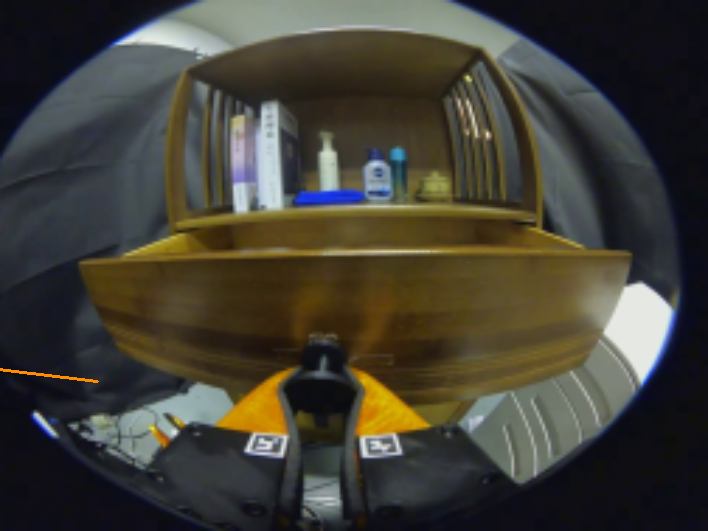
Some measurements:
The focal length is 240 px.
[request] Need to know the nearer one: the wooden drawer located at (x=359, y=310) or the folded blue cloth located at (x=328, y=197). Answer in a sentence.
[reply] I'd say the wooden drawer.
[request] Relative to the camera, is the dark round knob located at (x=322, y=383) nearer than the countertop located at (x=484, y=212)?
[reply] yes
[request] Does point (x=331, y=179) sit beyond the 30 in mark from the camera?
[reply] no
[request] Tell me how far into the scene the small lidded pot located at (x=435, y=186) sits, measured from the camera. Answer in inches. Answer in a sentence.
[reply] It's roughly 19.7 in from the lens.
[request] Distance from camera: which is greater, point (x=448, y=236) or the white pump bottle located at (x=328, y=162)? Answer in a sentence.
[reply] The farther one is the white pump bottle located at (x=328, y=162).
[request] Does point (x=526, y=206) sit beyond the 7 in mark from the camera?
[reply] yes
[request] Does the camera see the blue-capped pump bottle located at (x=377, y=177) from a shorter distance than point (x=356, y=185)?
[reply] yes
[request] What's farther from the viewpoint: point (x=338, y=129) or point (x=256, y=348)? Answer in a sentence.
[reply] Point (x=338, y=129) is the more distant one.
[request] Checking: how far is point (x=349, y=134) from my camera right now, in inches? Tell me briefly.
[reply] Around 21.9 in.
